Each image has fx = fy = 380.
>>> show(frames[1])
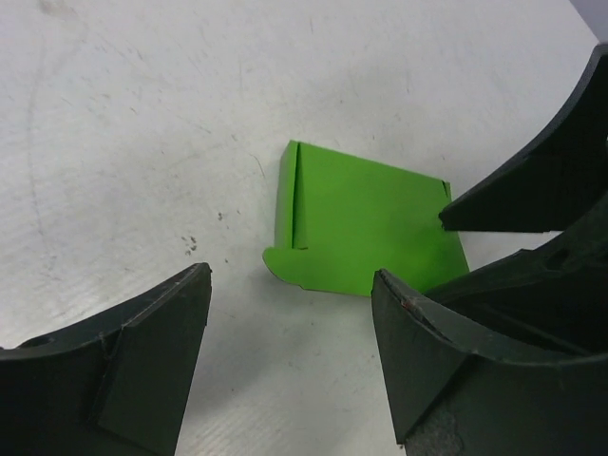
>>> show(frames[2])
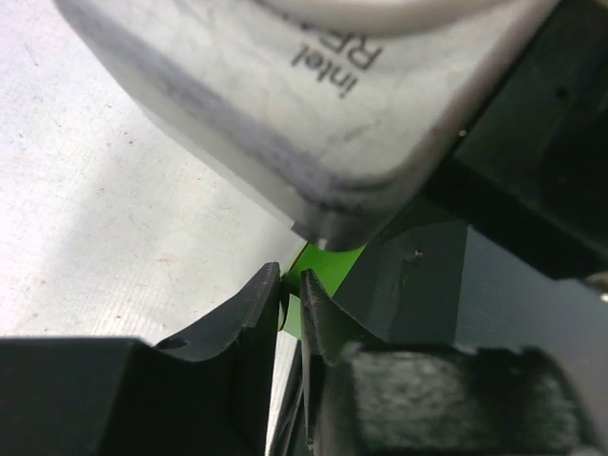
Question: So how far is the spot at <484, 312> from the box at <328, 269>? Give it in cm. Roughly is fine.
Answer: 29 centimeters.

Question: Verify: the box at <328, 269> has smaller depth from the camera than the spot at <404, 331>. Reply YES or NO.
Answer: YES.

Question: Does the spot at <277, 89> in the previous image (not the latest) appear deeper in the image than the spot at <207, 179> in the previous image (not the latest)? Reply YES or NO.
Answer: YES.

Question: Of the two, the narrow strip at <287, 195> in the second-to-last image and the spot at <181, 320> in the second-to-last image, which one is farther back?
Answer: The narrow strip at <287, 195> in the second-to-last image.

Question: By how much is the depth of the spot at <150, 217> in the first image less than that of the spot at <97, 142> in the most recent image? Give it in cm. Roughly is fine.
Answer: 10 centimeters.

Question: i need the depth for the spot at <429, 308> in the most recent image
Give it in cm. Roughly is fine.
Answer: 36 centimeters.

